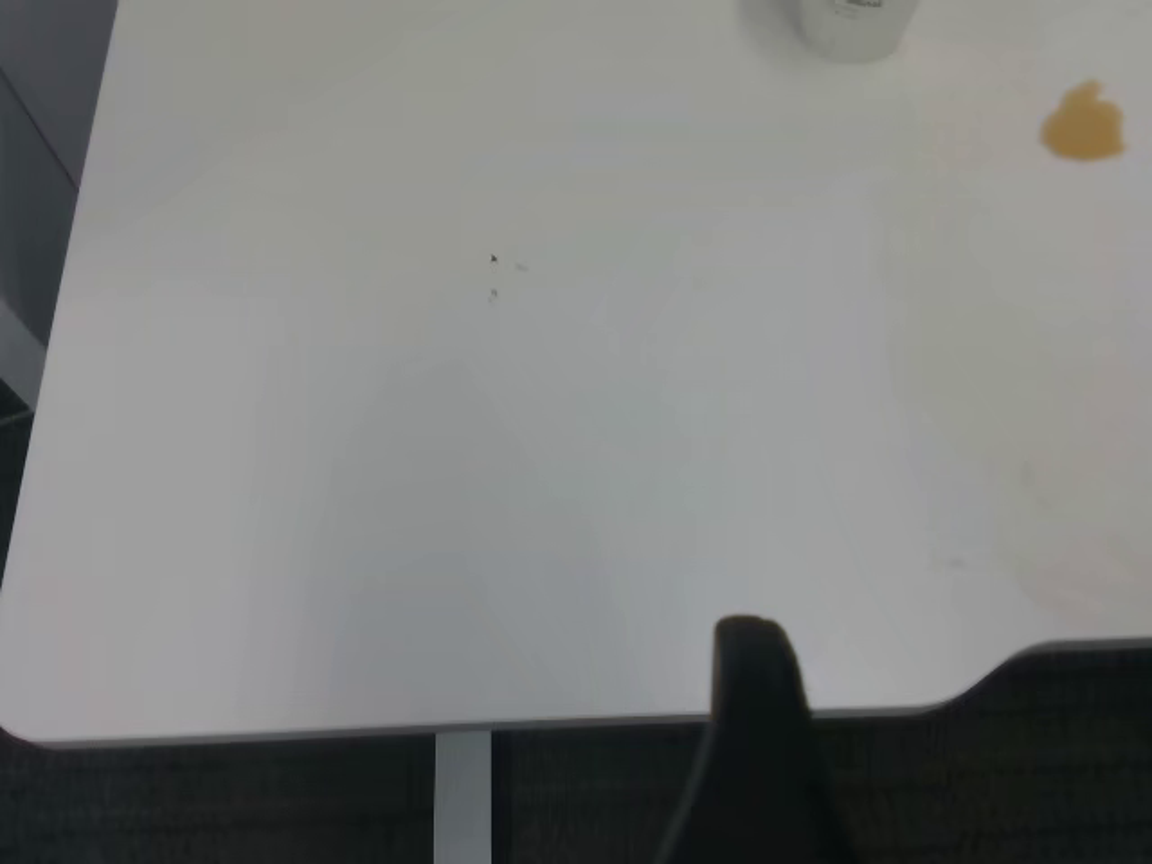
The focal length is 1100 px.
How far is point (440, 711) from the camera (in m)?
0.457
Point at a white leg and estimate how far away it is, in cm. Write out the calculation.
Location: (463, 800)
Endpoints: (434, 797), (490, 797)
Span in the image = 490 - 434 = 56 px
Physical span ~ 5.8 cm
Depth = focal length * physical span / span in the image = 1100 * 5.8 / 56 = 113.9 cm
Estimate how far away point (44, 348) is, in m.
0.613
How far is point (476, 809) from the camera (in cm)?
114.4
